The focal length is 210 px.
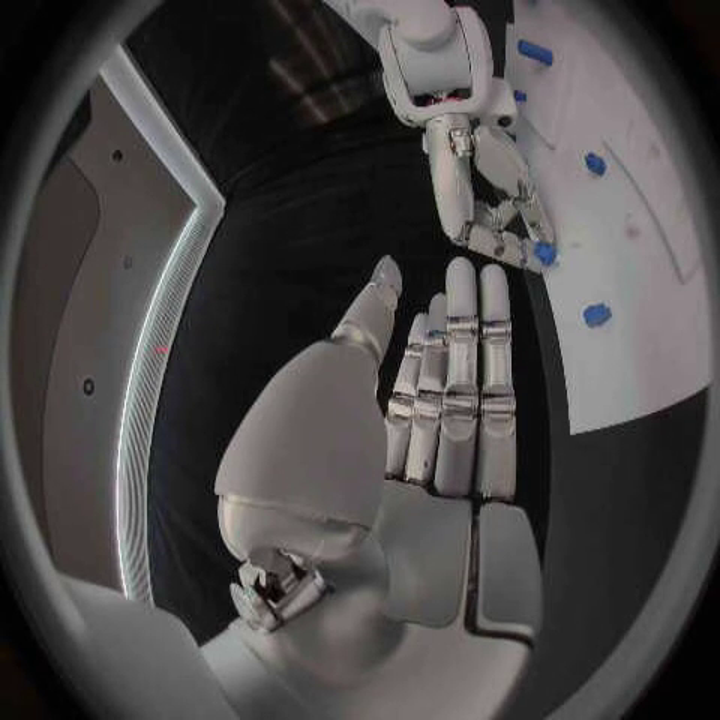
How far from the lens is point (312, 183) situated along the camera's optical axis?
1.063 m

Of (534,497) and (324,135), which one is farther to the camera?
(324,135)

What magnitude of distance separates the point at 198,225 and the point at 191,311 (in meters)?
0.581

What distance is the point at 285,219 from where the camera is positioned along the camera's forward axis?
3.288 feet

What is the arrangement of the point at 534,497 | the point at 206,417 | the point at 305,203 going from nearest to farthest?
1. the point at 534,497
2. the point at 206,417
3. the point at 305,203

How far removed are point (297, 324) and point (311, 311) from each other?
0.219 feet

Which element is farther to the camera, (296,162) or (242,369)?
(296,162)

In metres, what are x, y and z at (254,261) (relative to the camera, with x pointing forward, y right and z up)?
(0.949, -0.589, 0.421)

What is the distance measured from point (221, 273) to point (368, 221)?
2.943 feet

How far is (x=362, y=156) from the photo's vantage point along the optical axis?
104.1cm

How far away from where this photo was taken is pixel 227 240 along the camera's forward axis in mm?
1114

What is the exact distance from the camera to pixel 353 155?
1.071 meters

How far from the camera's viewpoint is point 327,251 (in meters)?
0.838

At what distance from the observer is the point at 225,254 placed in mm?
1062

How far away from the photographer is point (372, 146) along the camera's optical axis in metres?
1.061

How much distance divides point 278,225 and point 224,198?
0.894 metres

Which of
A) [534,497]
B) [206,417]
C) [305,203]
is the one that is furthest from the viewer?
[305,203]

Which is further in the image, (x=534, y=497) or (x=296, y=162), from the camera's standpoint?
(x=296, y=162)

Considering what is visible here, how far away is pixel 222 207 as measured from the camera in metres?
1.276

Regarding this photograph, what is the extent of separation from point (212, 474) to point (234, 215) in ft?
4.679

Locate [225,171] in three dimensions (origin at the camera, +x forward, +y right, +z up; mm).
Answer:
(1128, -1107, 1201)

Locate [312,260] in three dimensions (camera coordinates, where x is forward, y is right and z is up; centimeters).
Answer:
(84.3, -22.9, 35.2)

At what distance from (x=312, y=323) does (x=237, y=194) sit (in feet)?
4.682
